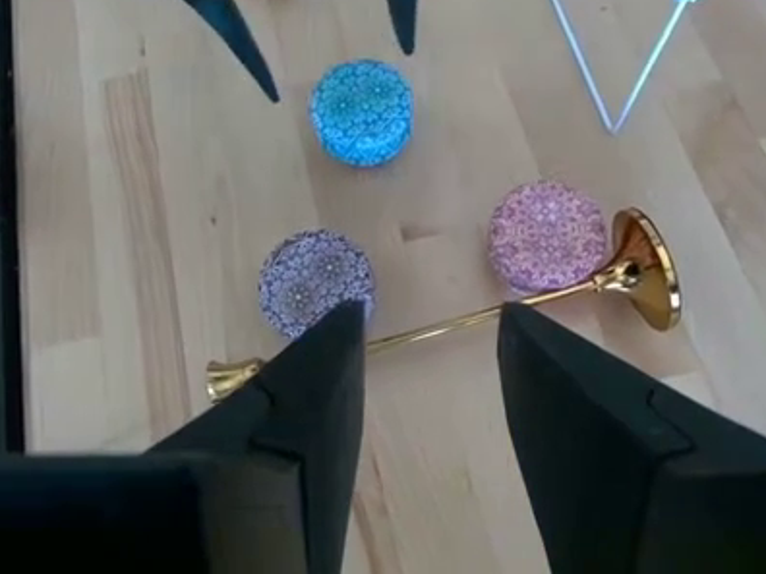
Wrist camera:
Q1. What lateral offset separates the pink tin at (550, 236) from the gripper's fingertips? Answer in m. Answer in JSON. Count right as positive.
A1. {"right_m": 0.081}

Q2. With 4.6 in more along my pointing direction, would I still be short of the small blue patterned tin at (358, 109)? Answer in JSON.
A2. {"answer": true}

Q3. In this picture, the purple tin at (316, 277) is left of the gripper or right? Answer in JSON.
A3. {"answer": "left"}

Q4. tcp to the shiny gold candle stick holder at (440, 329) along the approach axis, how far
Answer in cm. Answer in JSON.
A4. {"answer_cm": 21.2}

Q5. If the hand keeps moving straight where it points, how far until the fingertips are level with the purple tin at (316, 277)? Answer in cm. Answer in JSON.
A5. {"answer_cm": 21.1}

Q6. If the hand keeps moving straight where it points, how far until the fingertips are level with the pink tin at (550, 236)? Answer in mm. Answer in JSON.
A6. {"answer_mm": 220}

